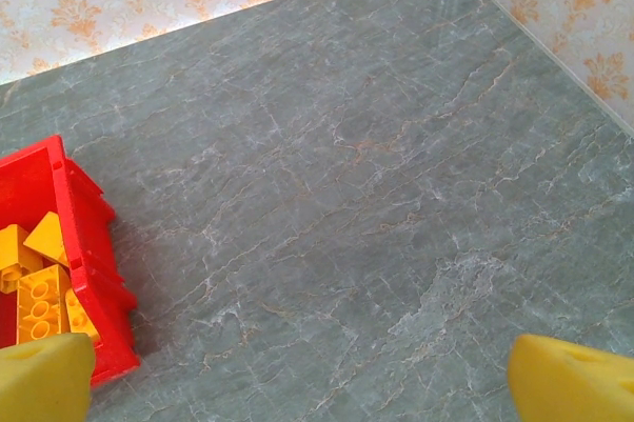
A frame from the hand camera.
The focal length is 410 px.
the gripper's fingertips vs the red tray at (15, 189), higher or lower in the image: Lower.
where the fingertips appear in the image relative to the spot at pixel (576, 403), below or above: Above.
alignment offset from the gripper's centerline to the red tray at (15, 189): Left 0.226m, then down 0.062m.
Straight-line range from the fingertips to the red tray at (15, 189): 0.325m.
